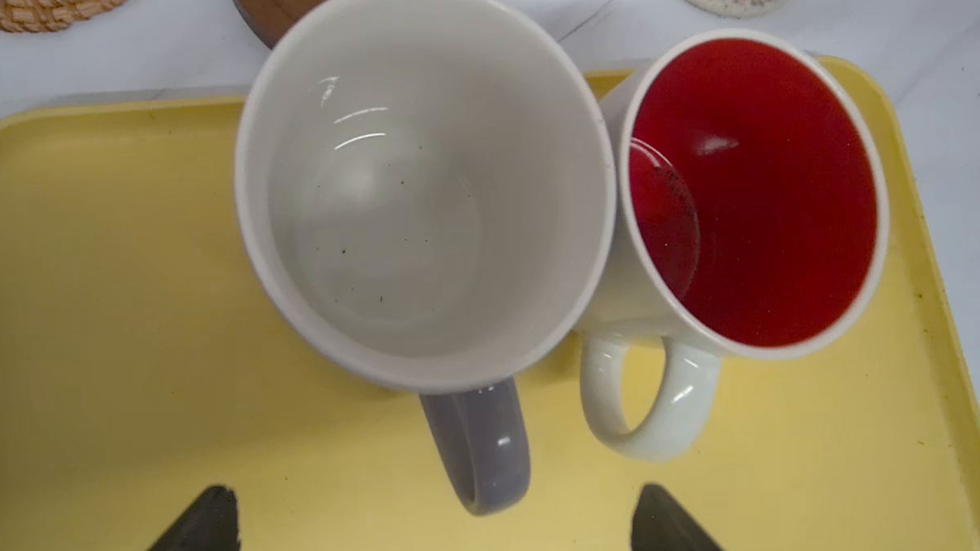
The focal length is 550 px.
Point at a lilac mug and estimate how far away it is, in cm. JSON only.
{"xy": [422, 184], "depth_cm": 19.9}
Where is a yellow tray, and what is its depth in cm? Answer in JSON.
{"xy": [71, 327], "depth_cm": 17.5}
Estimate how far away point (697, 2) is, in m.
0.255
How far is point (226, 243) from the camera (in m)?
0.190
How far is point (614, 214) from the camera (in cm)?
12.7
